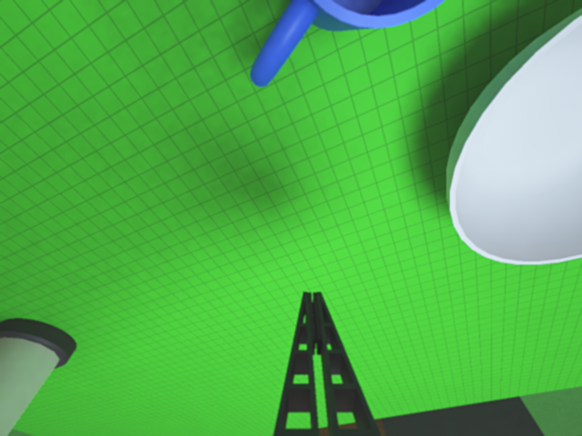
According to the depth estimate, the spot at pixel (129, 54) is 6.1 inches from the camera.
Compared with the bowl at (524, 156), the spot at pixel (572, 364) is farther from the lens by 7.7 inches.
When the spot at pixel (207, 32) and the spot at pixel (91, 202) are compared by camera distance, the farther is the spot at pixel (91, 202).
